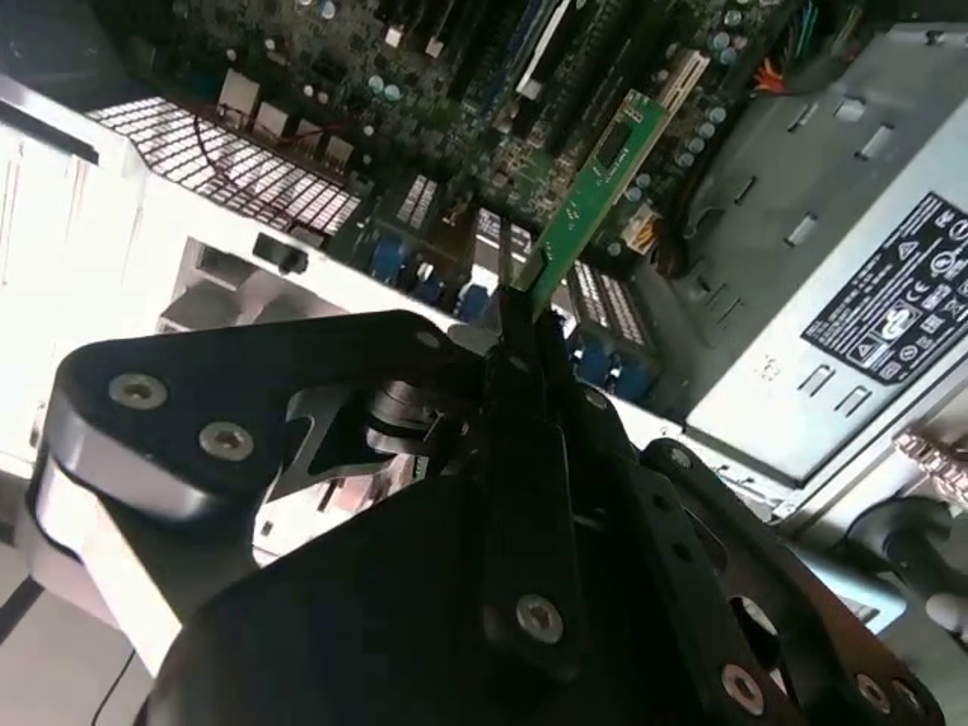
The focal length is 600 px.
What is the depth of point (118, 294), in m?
0.415
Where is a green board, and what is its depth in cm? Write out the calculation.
Pixel: (637, 127)
Endpoints: (531, 298), (652, 102)
Size in pixels = sqrt((652 - 531)^2 + (298 - 102)^2) = 230 px
Real size ≈ 5.7 cm
Distance = focal length * real size / size in pixels = 600 * 5.7 / 230 = 14.9 cm
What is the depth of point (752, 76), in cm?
29.7
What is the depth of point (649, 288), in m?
0.339
